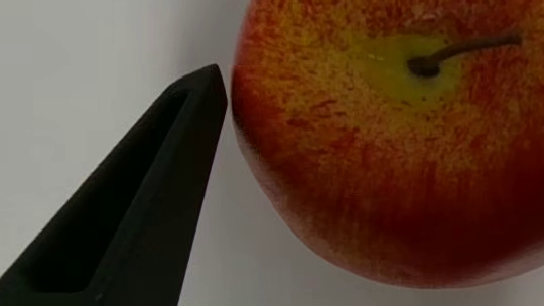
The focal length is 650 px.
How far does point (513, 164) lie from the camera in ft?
0.32

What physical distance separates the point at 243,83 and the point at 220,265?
0.08 metres

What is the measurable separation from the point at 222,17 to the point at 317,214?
91 millimetres

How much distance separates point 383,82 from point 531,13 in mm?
27

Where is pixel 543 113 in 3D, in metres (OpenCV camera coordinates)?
(0.043, -0.006, 0.096)

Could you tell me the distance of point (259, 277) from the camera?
17.8 cm

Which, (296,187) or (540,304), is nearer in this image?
(296,187)

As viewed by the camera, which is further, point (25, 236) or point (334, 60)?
point (25, 236)

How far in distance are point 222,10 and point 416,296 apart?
3.71 inches

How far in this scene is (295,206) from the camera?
0.12m

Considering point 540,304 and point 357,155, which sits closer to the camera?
point 357,155

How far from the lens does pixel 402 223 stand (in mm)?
105

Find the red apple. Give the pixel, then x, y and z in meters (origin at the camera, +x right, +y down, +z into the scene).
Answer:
(440, 86), at (0.027, -0.011, 0.103)

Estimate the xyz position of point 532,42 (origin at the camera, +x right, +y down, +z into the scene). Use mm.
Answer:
(41, -18, 98)

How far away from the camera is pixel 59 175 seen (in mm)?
196

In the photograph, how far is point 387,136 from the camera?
0.10 m

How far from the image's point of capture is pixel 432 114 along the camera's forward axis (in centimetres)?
10.3

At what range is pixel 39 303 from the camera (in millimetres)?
80
